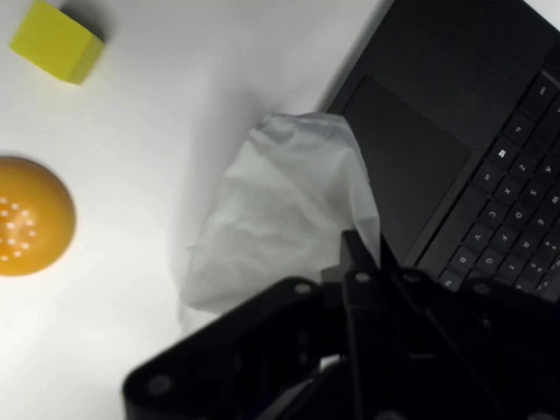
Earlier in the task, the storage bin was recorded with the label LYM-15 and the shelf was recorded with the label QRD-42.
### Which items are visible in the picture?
A yellow block, a round orange object with white dots, a white cloth or napkin, a dark laptop and a black gripper are visible.

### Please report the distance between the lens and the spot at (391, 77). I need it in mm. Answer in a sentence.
The spot at (391, 77) appears at a camera distance of 272 mm.

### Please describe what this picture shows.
A black gripper is at a crumpled white cloth or napkin that partly overlaps a dark laptop on a white surface, with a yellow block and a round orange object with white dots nearby.

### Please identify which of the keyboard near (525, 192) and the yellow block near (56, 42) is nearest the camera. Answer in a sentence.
Checking the keyboard near (525, 192) against the yellow block near (56, 42), the one with less depth is the yellow block.

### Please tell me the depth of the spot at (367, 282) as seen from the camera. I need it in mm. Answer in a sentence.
The camera sees the spot at (367, 282) at a depth of 124 mm.

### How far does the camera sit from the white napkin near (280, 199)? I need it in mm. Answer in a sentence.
The camera sees the white napkin near (280, 199) at a depth of 168 mm.

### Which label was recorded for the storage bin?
LYM-15

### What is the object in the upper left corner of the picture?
A yellow block

